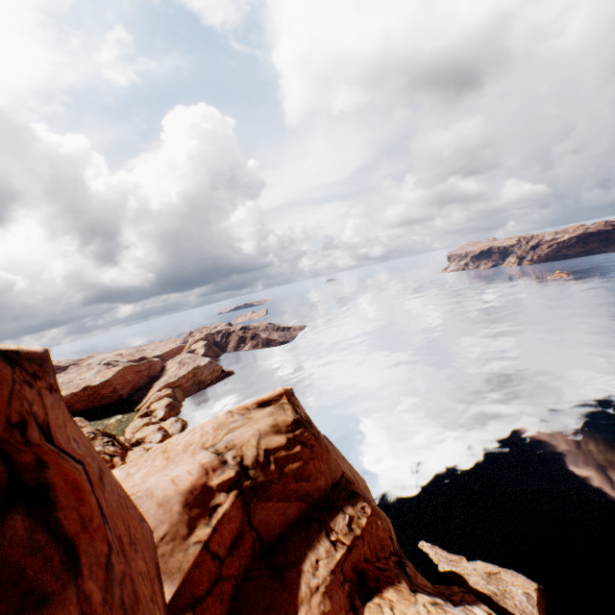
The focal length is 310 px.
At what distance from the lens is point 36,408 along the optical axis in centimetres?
499

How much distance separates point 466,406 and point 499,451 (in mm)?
11291

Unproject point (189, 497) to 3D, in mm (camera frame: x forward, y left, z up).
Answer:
(13789, 5279, -8510)

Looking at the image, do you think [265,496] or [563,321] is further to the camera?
[563,321]

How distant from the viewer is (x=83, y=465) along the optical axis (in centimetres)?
490

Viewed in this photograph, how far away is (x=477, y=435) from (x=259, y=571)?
39227mm

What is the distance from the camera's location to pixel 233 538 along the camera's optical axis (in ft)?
43.3

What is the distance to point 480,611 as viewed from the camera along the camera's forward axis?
49.4 feet

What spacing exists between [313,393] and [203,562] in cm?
5762

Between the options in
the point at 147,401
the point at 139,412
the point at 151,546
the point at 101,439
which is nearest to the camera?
the point at 151,546

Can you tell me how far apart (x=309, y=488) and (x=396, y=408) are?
134 feet

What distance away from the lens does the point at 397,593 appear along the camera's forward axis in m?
13.6

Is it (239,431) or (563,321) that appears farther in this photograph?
(563,321)

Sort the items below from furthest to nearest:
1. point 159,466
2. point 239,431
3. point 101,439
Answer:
point 101,439, point 239,431, point 159,466

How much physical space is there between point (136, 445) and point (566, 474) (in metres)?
65.3

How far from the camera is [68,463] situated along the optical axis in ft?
14.6

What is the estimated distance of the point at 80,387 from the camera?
260ft

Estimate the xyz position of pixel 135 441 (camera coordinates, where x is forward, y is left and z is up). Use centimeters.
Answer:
(5797, 3234, -2527)

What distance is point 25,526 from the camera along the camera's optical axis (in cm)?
307

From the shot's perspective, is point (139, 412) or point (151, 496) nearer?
point (151, 496)

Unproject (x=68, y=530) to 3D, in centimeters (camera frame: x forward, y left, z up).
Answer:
(341, 265, -248)

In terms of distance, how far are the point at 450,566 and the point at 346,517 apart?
1854 cm

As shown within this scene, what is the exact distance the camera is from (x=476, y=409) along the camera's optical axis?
158 ft
